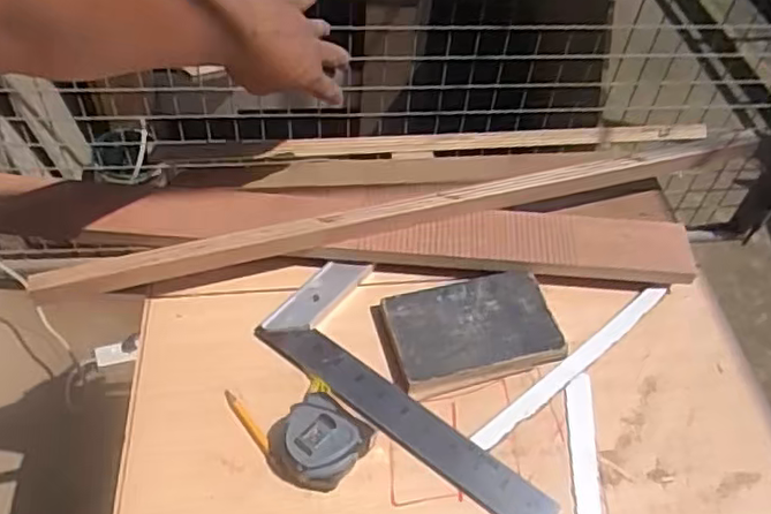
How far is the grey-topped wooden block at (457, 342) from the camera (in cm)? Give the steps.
Endpoints: (385, 354), (549, 309)
Real span ≈ 15.9 cm
Span in pixels = sqrt((549 - 385)^2 + (354 - 309)^2) = 170 px
Focal length ≈ 690 px
Depth = focal length * real span / span in pixels = 690 * 15.9 / 170 = 64.5 cm
